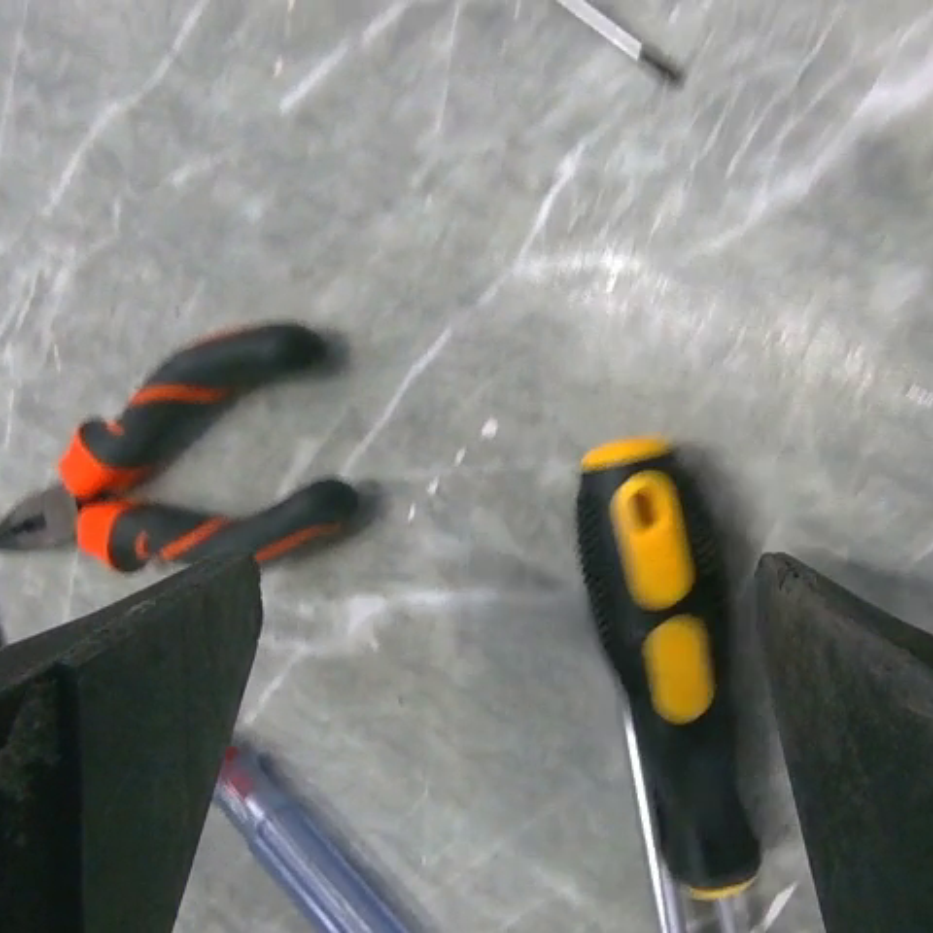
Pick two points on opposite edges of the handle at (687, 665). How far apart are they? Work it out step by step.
Actual span ≈ 2.1 cm
Endpoints: (620, 681), (730, 655)
Span in the image = √((730 − 620)² + (681 − 655)²) = 113 px
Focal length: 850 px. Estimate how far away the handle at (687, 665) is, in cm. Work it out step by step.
Distance = focal length × actual span ÷ span in the image = 850 × 2.1 ÷ 113 = 15.8 cm
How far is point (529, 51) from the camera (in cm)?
17.9
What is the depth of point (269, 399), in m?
0.221
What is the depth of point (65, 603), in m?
0.270
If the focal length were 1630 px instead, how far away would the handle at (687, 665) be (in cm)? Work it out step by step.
Distance = focal length × actual span ÷ span in the image = 1630 × 2.1 ÷ 113 = 30.3 cm
